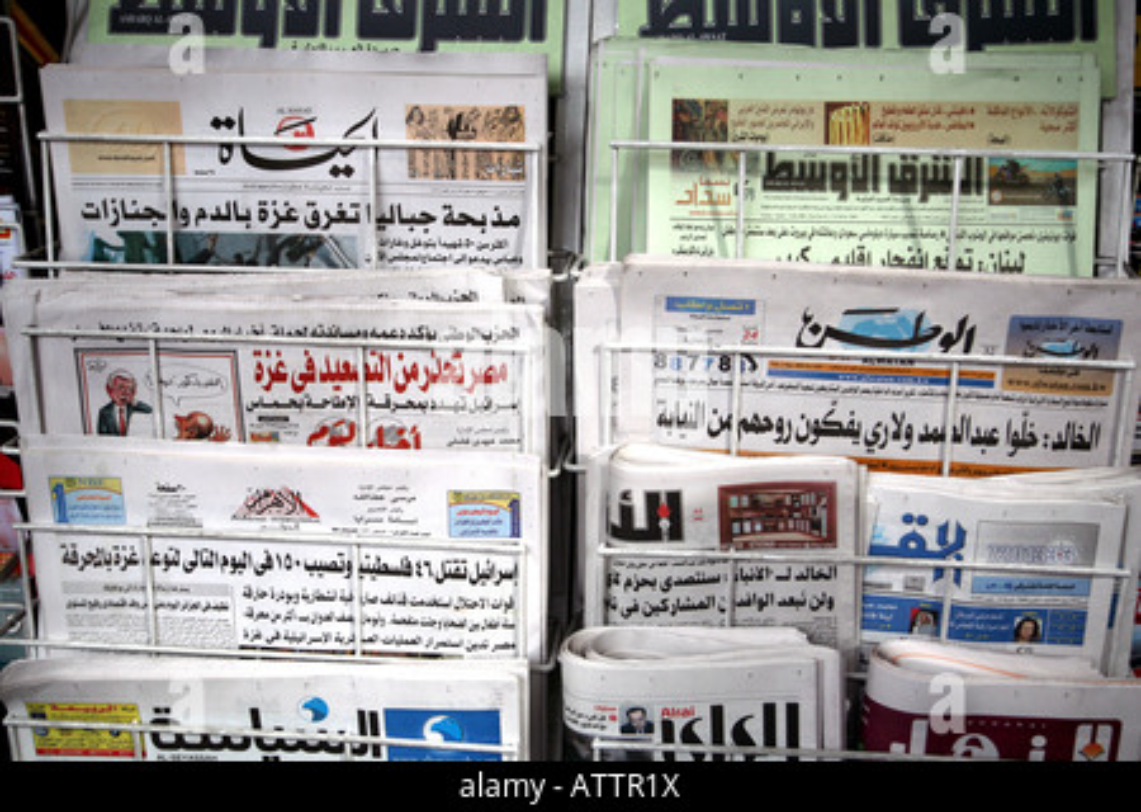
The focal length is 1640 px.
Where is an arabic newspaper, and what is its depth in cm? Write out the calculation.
Location: (290, 546)
Edge pixels: (36, 536), (543, 562)
Apparent size = √((543 - 36)² + (562 - 536)²) = 508 px
Physical size ≈ 38.0 cm
Distance = focal length × physical size / apparent size = 1640 × 38.0 / 508 = 122.7 cm
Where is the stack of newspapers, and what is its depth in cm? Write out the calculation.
Location: (701, 694)
Edge pixels: (564, 691), (843, 696)
Apparent size = √((843 - 564)² + (696 - 691)²) = 279 px
Physical size ≈ 20.0 cm
Distance = focal length × physical size / apparent size = 1640 × 20.0 / 279 = 117.6 cm
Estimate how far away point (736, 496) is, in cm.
118.4
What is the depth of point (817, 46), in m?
1.260
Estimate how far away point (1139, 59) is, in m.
1.251
